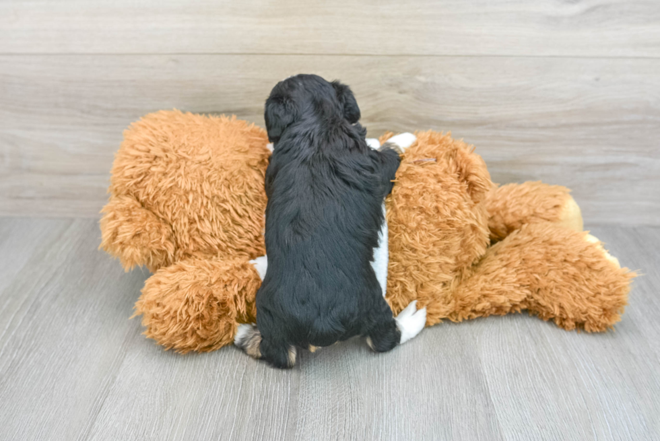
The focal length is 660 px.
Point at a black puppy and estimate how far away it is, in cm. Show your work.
Pixel: (320, 226)
Edges: (312, 349), (322, 79)
Size in the image = sqrt((322 - 312)^2 + (349 - 79)^2) = 270 px
True size: about 24.5 cm
Depth = focal length * true size / size in the image = 660 * 24.5 / 270 = 59.9 cm
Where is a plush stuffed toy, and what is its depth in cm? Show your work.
Pixel: (427, 236)
Edges: (104, 212), (630, 273)
Size in the image = sqrt((630 - 104)^2 + (273 - 212)^2) = 530 px
True size: about 53.0 cm
Depth = focal length * true size / size in the image = 660 * 53.0 / 530 = 66.0 cm
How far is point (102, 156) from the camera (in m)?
0.831
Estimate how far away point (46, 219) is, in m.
0.892
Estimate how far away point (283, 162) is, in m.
0.621
